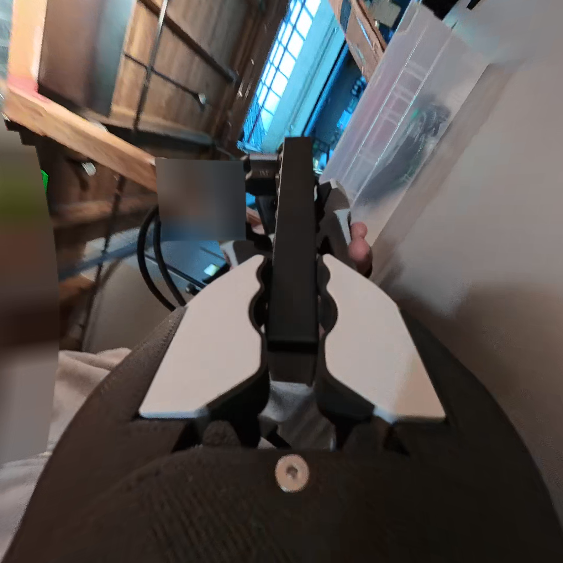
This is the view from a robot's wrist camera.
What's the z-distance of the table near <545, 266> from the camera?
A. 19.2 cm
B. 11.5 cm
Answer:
B
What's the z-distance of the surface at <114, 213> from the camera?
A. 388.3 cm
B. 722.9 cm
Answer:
A
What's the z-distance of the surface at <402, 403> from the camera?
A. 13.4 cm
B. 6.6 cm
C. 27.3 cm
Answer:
B
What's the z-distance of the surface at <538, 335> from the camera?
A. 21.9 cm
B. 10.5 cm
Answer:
B
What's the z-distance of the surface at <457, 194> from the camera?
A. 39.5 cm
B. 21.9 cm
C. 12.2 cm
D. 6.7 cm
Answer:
B
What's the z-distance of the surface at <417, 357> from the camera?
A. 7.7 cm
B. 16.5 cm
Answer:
A
